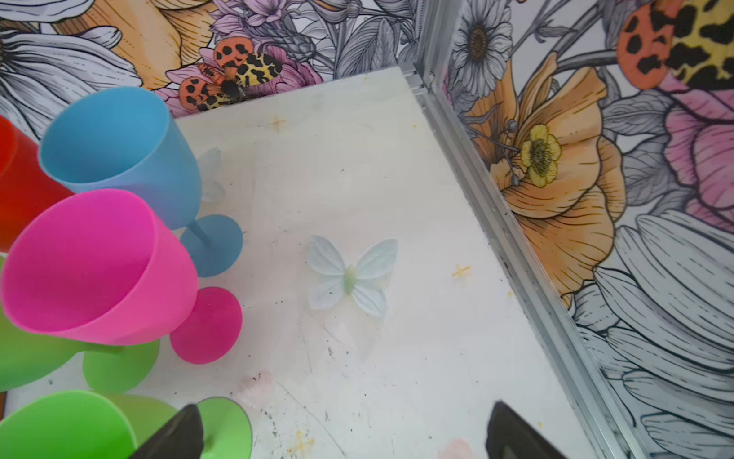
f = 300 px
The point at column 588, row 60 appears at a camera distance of 29.2 centimeters.
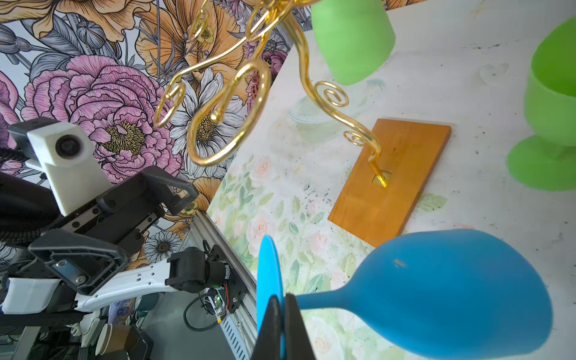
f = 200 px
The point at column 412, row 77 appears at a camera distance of 40.0 centimeters.
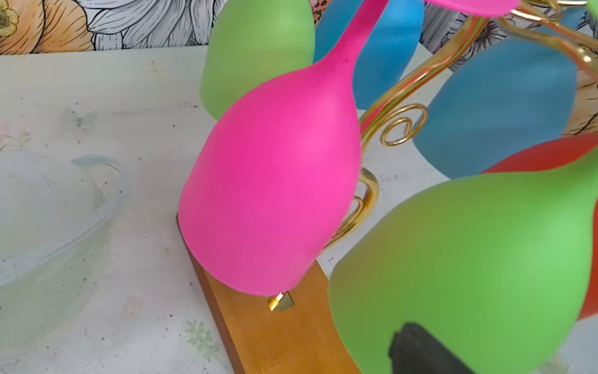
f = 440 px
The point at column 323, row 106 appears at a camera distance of 19.8 centimeters.
